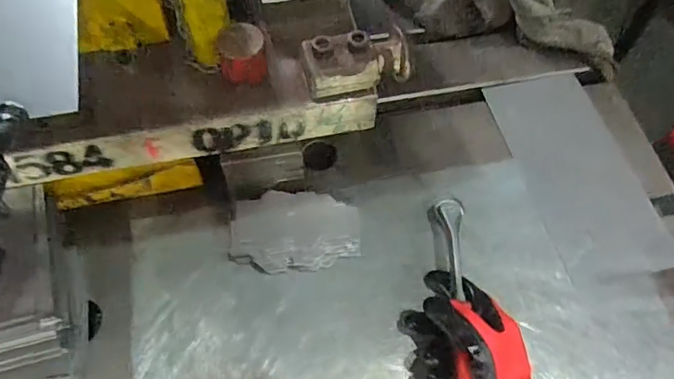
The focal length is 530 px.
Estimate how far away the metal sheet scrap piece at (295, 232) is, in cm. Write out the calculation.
Edges: (229, 232), (360, 232)
Actual span: about 12.7 cm
Span in the image = 360 - 229 = 131 px
Depth = focal length * actual span / span in the image = 530 * 12.7 / 131 = 51.4 cm
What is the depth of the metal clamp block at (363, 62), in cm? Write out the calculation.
Edges: (303, 70), (410, 51)
Actual span: about 9.1 cm
Span in the image = sqrt((410 - 303)^2 + (70 - 51)^2) = 109 px
Depth = focal length * actual span / span in the image = 530 * 9.1 / 109 = 44.2 cm
